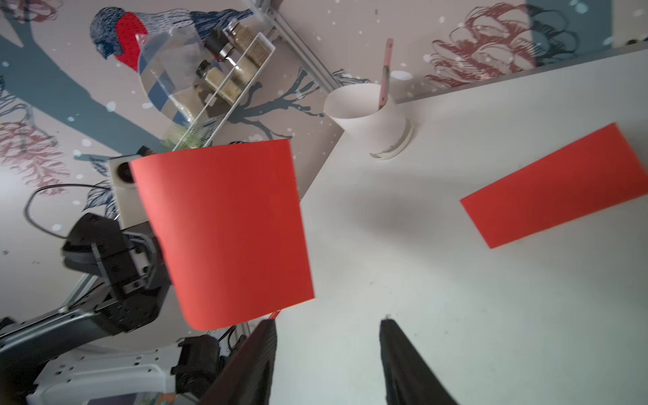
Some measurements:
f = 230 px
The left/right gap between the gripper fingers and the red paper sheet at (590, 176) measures 267 mm right.
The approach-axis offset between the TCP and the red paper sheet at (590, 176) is 155 mm.
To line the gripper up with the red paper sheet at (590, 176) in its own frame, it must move 5 mm up.
